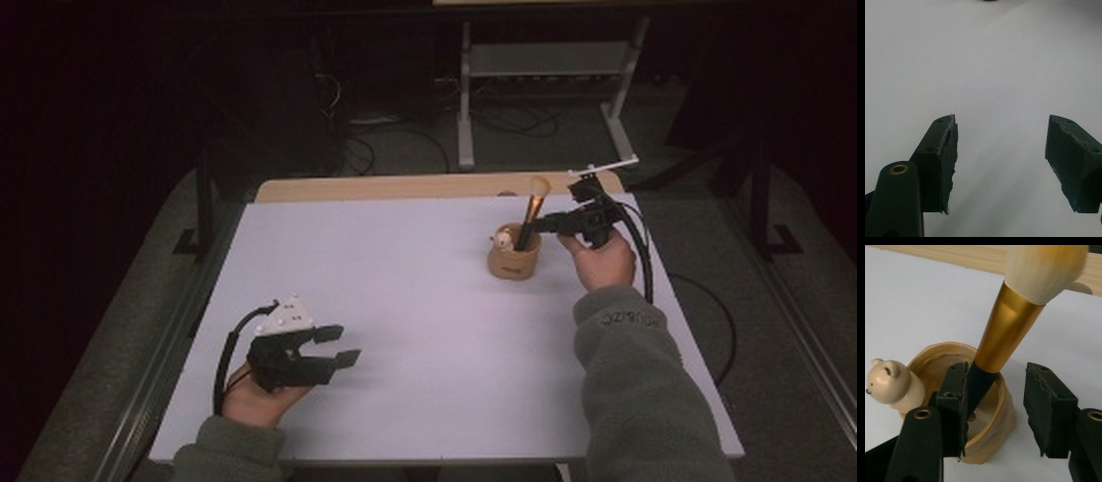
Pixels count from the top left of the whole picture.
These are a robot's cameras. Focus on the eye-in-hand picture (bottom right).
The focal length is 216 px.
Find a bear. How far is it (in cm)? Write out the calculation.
Pixel: (888, 382)
Edge pixels: (869, 369), (923, 403)
Span in pixels = sqrt((923 - 869)**2 + (403 - 369)**2) = 64 px
Real span ~ 3.9 cm
Distance from the camera = focal length * real span / span in pixels = 216 * 3.9 / 64 = 13.2 cm
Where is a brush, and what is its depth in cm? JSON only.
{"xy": [1010, 323], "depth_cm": 10.0}
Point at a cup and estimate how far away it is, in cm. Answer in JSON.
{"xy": [998, 427], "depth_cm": 13.6}
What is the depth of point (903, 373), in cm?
12.8
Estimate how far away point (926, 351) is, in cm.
15.7
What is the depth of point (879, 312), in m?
0.313
